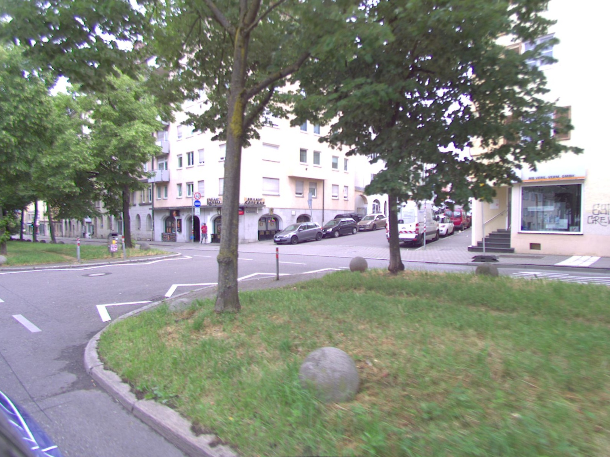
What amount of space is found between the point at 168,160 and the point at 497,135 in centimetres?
4041

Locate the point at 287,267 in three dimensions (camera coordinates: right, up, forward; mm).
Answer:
(-462, -1034, 10402)

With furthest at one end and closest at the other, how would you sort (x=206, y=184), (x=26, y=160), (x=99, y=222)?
(x=99, y=222) → (x=206, y=184) → (x=26, y=160)

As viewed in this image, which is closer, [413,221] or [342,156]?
[413,221]

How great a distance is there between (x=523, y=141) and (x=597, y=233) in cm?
1095

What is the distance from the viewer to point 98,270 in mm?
10130

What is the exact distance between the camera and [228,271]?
10.4 m

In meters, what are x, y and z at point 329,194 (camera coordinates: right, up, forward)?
(2.44, 3.18, 36.76)

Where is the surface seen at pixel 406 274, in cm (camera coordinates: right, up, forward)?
(181, -80, 670)

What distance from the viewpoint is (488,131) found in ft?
22.0

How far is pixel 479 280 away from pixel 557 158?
12289mm

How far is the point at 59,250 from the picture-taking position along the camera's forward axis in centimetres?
1583

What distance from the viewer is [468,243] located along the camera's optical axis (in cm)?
2001

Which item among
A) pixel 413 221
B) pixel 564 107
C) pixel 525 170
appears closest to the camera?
pixel 564 107

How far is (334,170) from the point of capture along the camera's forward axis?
3719cm

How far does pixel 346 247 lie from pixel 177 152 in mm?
24544

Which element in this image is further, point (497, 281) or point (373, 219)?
point (373, 219)

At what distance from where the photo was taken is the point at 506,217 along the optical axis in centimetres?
1830

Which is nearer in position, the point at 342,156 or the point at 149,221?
the point at 342,156

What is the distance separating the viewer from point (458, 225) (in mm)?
30762

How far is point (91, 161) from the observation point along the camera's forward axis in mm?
19274

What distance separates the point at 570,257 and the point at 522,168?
9.36 m

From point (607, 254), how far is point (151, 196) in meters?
39.9
